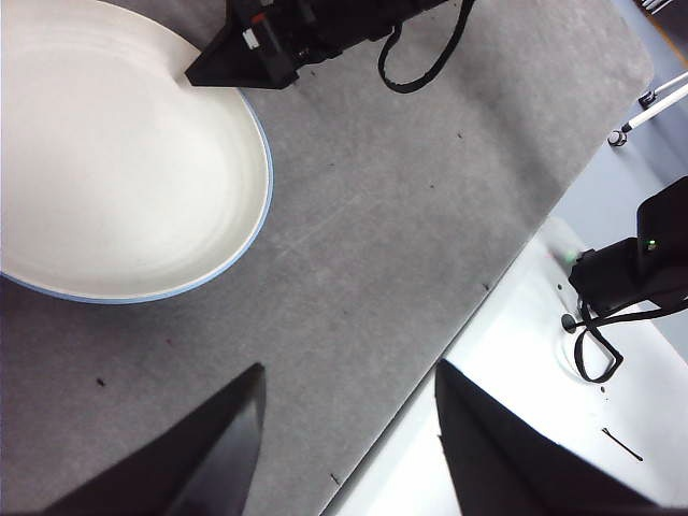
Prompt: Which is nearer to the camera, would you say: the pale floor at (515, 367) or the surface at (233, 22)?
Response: surface at (233, 22)

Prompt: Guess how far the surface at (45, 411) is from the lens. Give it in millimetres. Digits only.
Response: 262

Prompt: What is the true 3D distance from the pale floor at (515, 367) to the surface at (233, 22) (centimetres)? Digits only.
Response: 35.4

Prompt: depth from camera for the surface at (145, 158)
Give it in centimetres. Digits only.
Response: 31.4

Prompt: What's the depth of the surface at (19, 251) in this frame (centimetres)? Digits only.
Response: 26.1

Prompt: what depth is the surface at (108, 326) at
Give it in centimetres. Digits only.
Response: 28.9

